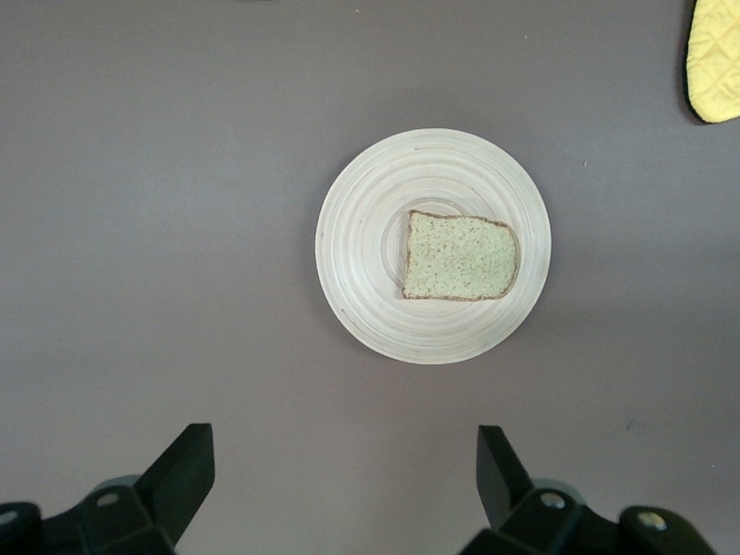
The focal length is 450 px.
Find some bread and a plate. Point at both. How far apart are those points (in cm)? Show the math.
Bread: pixel (464, 257), depth ~ 57.7 cm
Plate: pixel (445, 172), depth ~ 57.5 cm
Difference in the image plane ~ 11.1 cm
Depth difference = 57.7 - 57.5 = 0.2 cm
Distance = sqrt(difference in the image plane**2 + depth difference**2) = sqrt(11.1**2 + 0.2**2) = 11.1 cm
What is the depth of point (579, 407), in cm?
63.5
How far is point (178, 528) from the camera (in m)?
0.124
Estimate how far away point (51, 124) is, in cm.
59.3
